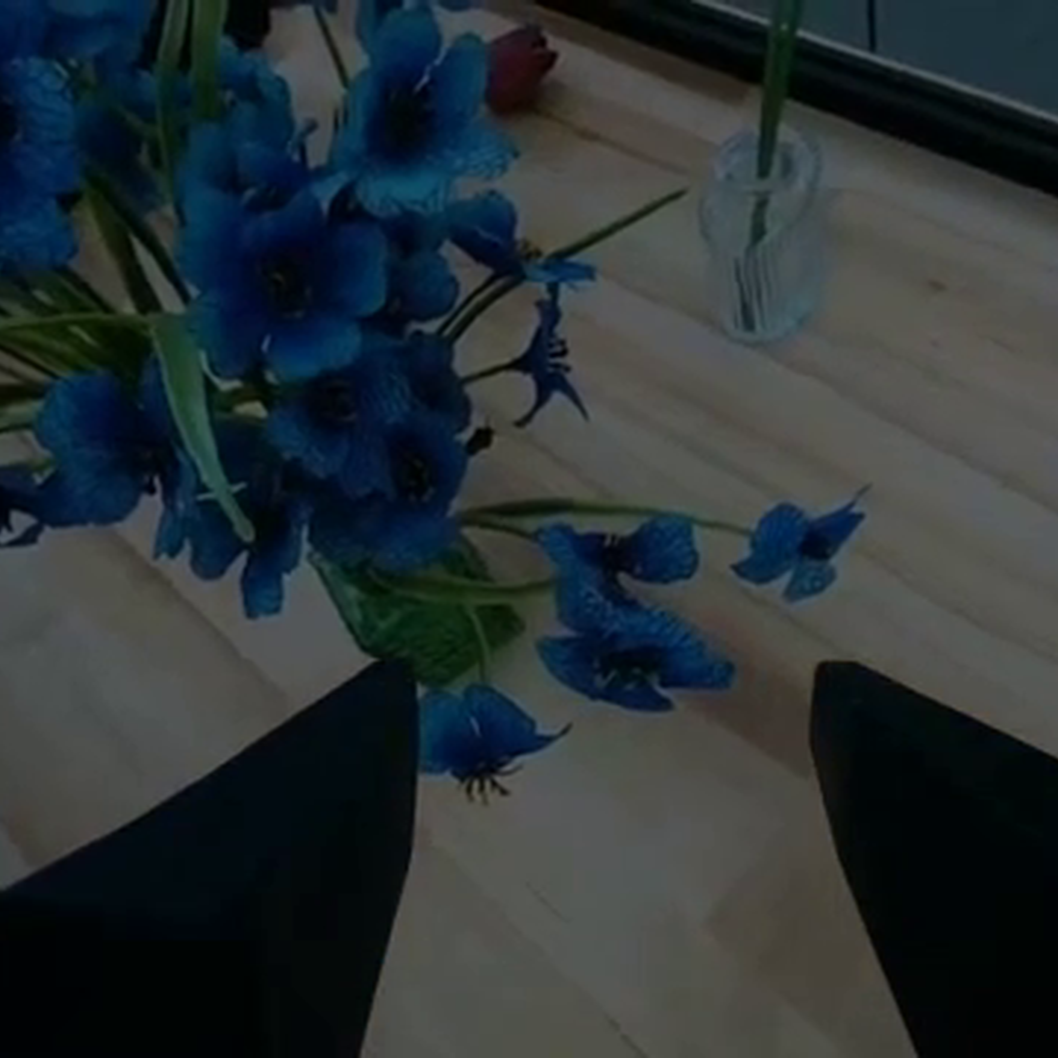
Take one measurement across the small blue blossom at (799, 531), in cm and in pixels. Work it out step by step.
Real span ≈ 2.0 cm
Endpoints: (765, 514), (838, 551)
Apparent span = √((838 − 765)² + (551 − 514)²) = 82 px
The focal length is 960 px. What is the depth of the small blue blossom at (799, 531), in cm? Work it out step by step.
Depth = focal length × real span / apparent span = 960 × 2.0 / 82 = 23.4 cm
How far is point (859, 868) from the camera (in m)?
0.10
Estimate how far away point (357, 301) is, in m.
0.16
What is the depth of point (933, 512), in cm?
38.4
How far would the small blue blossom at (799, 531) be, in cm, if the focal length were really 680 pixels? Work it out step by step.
Depth = focal length × real span / apparent span = 680 × 2.0 / 82 = 16.6 cm
